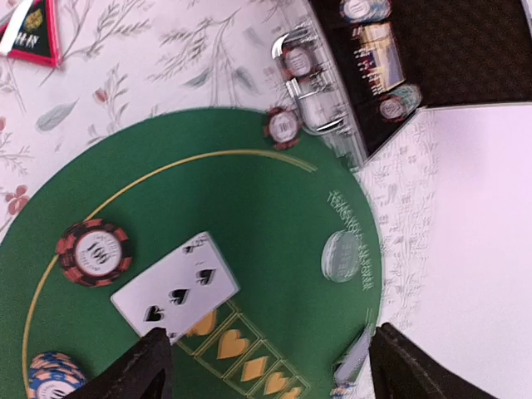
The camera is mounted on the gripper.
Prompt: Locate the card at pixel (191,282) relative to the gripper fingertips. Express the answer as x, y, z in cm on the camera axes x forward, y right, z down.
Response: 11.1, -5.9, 1.1

Prompt: Tell me where the chip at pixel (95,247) is, measured from the fingertips: x, y, z in cm, camera axes x forward, y right, z down.
Response: 5.0, -10.2, -2.4

